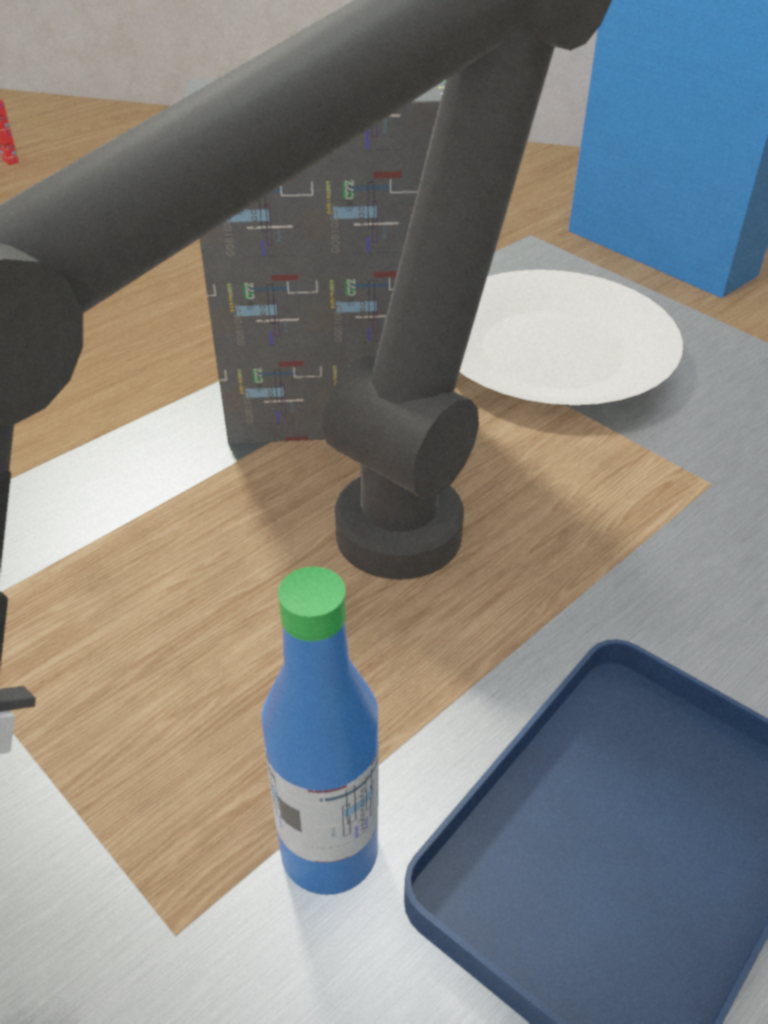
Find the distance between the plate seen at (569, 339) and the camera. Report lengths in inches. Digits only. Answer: 39.1
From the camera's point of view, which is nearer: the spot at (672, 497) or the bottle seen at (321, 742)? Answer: bottle seen at (321, 742)
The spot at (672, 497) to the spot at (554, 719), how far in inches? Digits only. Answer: 10.5
